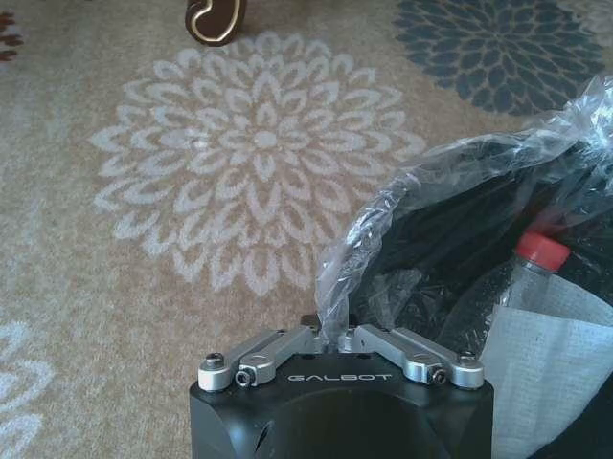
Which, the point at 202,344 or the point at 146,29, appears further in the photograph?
the point at 146,29

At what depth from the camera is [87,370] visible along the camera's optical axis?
14.95 inches

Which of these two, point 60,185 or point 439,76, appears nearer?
point 60,185

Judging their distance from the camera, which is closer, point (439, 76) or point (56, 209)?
point (56, 209)

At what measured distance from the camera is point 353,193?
499 mm

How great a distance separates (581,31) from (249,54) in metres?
0.614

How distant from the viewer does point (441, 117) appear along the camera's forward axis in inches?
22.49

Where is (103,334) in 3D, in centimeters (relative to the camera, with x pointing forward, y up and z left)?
(39.6, -10.5, 21.6)

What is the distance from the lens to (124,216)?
1.496 feet

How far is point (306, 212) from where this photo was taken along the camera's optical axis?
480mm

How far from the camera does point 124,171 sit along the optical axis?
483 millimetres

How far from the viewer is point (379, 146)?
53.6 centimetres

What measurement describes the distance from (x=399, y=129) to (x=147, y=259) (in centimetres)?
38.8

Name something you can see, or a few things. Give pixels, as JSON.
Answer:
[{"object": "white paper napkin", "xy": [551, 368]}]

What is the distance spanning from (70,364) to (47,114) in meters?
0.346

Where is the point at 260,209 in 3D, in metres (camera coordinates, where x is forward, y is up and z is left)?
(0.476, 0.031, 0.060)

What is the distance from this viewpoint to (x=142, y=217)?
1.501 feet

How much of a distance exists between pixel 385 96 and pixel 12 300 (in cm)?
55.1
